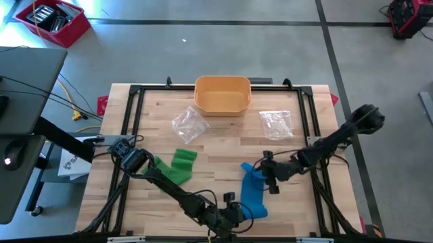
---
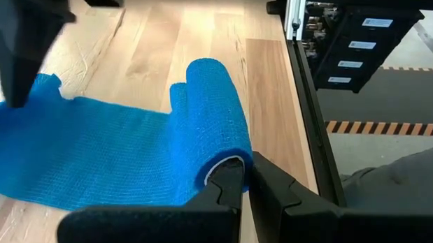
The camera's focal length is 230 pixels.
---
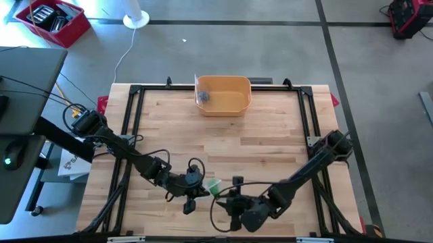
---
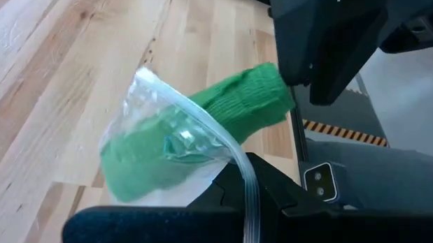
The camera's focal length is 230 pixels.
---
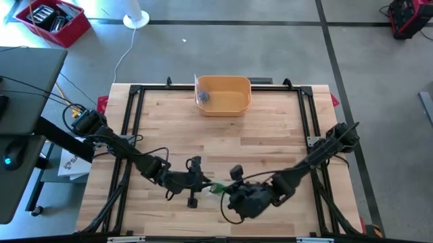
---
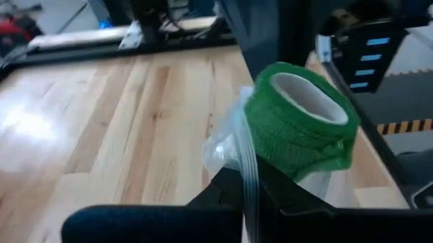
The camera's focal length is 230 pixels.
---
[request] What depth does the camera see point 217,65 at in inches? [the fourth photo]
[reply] It's 14.4 inches away.
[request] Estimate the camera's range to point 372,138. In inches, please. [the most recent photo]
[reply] Approximately 12.6 inches.
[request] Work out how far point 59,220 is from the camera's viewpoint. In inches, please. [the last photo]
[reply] Point 59,220 sits about 11.4 inches away.
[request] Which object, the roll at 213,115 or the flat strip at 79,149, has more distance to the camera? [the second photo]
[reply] The flat strip lies farther out.
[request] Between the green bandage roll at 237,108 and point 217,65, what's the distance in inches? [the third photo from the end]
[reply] Roughly 11.0 inches.
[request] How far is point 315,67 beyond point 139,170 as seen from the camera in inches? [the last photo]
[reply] Depth difference is 4.8 inches.
